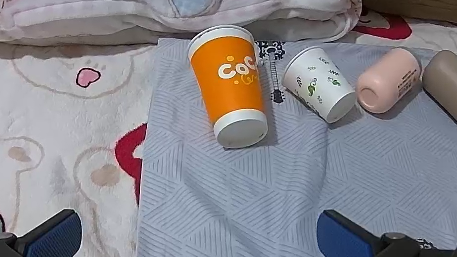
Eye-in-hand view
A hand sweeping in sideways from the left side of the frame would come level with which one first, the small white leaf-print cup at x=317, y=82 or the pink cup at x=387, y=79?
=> the small white leaf-print cup
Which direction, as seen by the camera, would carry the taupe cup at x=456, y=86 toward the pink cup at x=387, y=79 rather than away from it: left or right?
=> left
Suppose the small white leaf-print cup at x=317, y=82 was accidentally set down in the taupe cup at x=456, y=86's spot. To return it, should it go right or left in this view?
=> left
